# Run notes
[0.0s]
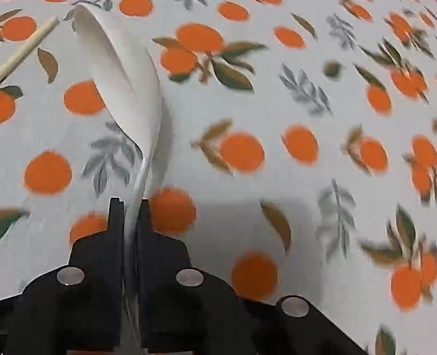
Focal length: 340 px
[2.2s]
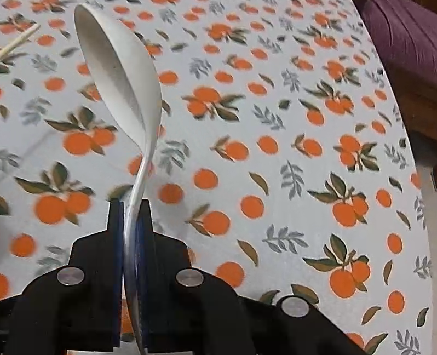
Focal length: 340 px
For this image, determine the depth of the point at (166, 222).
25.4 cm
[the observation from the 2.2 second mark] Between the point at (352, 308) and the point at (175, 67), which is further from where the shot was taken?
the point at (175, 67)
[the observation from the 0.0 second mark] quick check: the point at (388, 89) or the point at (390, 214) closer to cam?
the point at (390, 214)
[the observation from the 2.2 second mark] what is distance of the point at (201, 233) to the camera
25.6 cm
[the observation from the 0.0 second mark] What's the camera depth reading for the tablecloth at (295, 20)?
21.0 cm
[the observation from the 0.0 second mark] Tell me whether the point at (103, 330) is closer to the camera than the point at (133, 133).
yep
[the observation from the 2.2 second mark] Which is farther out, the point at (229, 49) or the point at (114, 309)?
the point at (229, 49)
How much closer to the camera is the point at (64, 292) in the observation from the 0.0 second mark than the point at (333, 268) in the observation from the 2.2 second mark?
19.5 cm
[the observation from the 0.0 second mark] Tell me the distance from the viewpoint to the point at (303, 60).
19.5 cm
